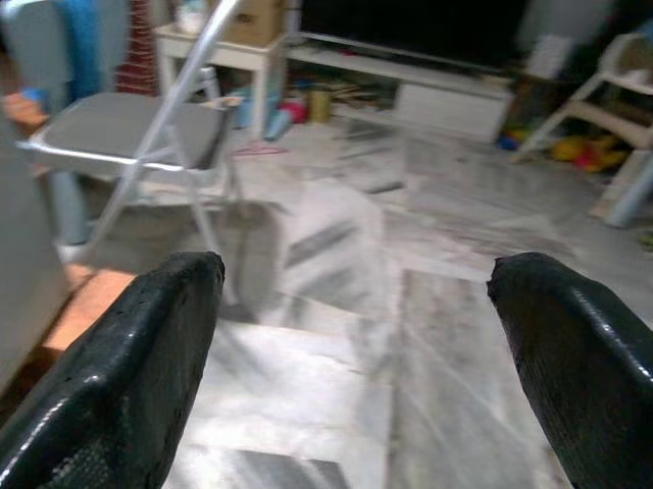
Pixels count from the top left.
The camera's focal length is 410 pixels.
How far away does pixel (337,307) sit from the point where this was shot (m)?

1.170 meters

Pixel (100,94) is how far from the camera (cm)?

108.7 centimeters

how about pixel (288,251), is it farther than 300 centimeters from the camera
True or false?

false

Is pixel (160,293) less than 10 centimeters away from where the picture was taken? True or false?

true

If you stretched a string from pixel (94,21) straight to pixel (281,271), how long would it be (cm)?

79.3 centimeters

